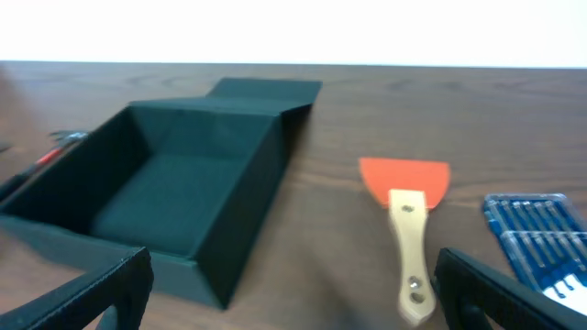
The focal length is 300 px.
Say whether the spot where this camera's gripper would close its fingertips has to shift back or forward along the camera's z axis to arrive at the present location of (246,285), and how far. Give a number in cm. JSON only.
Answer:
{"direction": "forward", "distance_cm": 16.6}

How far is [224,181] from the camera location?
0.362 meters

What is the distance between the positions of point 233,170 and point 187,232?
9.9 centimetres

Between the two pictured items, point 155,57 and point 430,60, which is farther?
point 155,57

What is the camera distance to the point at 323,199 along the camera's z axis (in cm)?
32.8

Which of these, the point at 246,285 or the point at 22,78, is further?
the point at 22,78

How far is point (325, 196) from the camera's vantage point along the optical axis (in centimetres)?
33.2

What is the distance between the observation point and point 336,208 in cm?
31.6

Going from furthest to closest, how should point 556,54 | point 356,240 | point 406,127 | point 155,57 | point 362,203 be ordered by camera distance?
point 155,57
point 556,54
point 406,127
point 362,203
point 356,240

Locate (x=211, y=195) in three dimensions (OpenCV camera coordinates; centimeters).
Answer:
(-9.2, 3.7, 34.7)

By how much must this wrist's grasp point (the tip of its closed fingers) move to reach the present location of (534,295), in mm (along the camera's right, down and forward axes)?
(52, -6, -31)

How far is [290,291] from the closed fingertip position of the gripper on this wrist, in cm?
17.5

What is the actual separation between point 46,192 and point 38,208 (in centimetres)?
1.7

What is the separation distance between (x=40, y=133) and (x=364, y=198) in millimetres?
532

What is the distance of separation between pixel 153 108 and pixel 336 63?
1.202 ft

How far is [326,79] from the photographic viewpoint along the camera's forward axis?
1.781 ft

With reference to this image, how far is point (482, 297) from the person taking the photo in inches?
2.86

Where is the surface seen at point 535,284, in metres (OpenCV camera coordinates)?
(0.193, 0.095, 0.232)

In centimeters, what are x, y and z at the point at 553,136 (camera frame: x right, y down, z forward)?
(33.0, -3.5, 37.0)

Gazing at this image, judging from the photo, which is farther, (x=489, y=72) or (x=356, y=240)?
(x=489, y=72)

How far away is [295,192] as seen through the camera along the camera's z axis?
13.36 inches

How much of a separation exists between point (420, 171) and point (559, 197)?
12.5cm

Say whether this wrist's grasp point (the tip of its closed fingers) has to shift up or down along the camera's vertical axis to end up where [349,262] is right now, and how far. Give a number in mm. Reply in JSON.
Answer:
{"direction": "down", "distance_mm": 54}

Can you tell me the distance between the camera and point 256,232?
29.9 centimetres

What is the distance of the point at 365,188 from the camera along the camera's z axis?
1.097ft

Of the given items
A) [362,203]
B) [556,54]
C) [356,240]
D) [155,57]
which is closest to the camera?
[356,240]

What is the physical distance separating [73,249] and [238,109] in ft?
0.656
